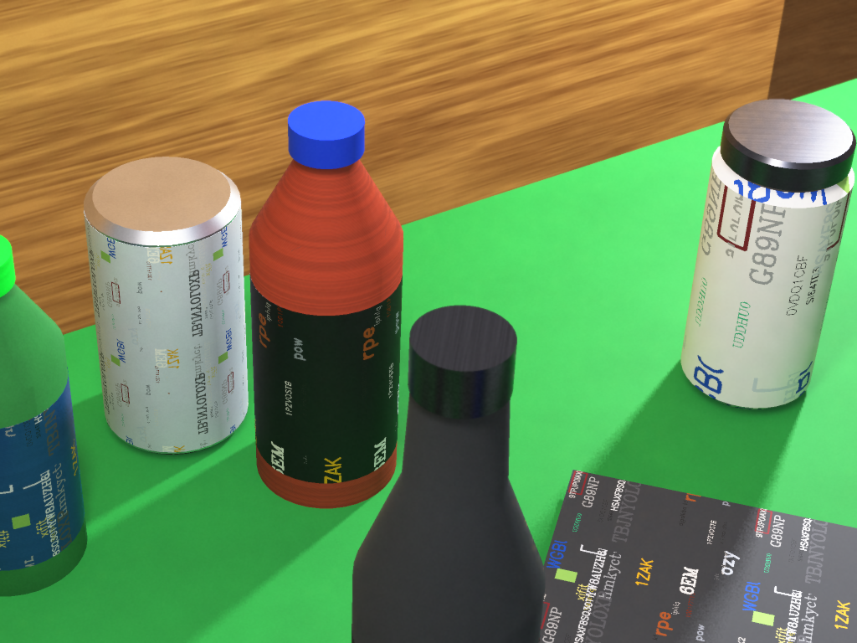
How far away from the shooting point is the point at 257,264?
69.4 cm

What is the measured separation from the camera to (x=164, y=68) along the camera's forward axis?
3.058 ft

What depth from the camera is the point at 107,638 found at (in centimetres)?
69.1

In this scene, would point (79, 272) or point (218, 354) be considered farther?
point (79, 272)

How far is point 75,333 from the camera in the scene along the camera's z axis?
84.7cm

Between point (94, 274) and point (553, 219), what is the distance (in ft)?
0.979

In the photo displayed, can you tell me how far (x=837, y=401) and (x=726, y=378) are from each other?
6.2 centimetres

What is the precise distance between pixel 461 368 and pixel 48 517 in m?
0.284

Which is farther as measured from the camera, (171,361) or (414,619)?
(171,361)

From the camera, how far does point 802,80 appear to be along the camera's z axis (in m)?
2.785

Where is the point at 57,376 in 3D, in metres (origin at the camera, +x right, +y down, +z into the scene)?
(-0.143, 0.021, 0.663)

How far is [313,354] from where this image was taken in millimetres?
702

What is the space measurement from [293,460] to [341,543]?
0.041 metres

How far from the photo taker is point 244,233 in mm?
1027

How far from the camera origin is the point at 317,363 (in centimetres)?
70.5

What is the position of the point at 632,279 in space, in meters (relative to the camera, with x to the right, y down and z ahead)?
(0.106, -0.022, 0.900)

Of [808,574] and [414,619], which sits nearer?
[414,619]
